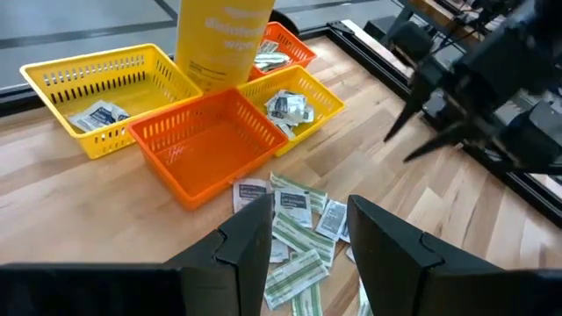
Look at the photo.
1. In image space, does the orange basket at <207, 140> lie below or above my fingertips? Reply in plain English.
In the image, the orange basket at <207, 140> is above the fingertips.
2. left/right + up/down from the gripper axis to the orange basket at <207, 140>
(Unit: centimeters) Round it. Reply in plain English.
The sideways and vertical offset from the gripper's axis to the orange basket at <207, 140> is 11 centimeters to the left and 5 centimeters down.
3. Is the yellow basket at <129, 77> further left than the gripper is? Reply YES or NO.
YES
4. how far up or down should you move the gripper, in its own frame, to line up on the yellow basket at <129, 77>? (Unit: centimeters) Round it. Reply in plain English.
The TCP, moving up or down in the tool frame to center on the yellow basket at <129, 77>, needs to go 3 centimeters up.
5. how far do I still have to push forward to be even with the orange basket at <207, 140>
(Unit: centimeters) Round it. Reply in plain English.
Depth-wise, along the approach, the orange basket at <207, 140> lies in front of the fingers by 28 centimeters.
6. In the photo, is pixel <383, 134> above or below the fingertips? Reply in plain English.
In the photo, pixel <383, 134> is above the fingertips.
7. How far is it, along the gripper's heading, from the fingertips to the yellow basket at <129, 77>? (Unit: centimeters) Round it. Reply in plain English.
The forward distance from the fingertips along the gripper's axis to the yellow basket at <129, 77> is 30 centimeters.
